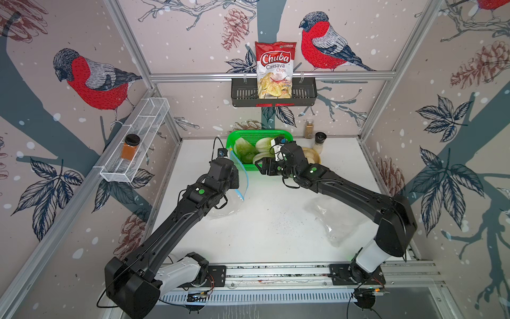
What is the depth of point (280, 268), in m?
0.778
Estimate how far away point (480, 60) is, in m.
0.599
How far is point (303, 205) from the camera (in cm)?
94.0
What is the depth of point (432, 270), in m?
0.769
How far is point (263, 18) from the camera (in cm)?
80.3
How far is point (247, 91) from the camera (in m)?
0.966
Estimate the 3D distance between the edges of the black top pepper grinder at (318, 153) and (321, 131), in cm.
12.6
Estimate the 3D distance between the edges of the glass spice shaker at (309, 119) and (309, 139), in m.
0.122
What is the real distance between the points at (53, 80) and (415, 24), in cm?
129.4
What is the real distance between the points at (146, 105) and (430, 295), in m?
1.380
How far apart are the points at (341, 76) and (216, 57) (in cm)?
61.0
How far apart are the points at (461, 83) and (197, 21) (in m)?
1.005
